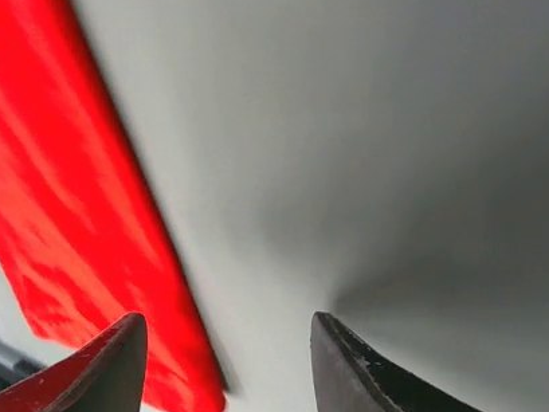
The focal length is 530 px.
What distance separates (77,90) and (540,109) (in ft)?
0.41

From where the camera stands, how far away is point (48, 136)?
184mm

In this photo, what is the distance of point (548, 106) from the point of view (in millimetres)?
88

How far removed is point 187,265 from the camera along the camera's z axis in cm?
18.5

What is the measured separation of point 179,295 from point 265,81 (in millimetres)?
100

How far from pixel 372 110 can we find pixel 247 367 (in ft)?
0.41

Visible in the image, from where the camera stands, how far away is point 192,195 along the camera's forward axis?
161mm

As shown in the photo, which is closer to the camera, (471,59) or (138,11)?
(471,59)

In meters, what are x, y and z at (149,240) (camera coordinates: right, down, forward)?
(-0.044, 0.012, 0.182)

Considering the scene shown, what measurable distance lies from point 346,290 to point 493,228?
0.151 feet

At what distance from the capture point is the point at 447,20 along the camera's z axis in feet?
0.30

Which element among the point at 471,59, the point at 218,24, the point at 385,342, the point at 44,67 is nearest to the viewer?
the point at 471,59

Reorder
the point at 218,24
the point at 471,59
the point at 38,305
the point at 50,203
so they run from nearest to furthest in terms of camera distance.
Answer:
1. the point at 471,59
2. the point at 218,24
3. the point at 50,203
4. the point at 38,305

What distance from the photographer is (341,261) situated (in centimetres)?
13.5

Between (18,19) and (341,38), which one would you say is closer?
(341,38)

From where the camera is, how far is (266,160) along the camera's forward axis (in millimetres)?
133

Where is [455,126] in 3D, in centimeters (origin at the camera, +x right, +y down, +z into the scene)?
(3.3, -1.4, 9.9)

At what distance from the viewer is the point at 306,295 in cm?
15.2

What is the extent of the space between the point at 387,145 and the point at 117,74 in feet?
0.28

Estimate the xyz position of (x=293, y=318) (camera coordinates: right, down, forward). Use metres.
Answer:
(0.006, 0.035, 0.162)

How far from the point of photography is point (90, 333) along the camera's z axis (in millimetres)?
253

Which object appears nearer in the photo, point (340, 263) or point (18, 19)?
point (340, 263)

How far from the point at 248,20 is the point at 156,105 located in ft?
0.15
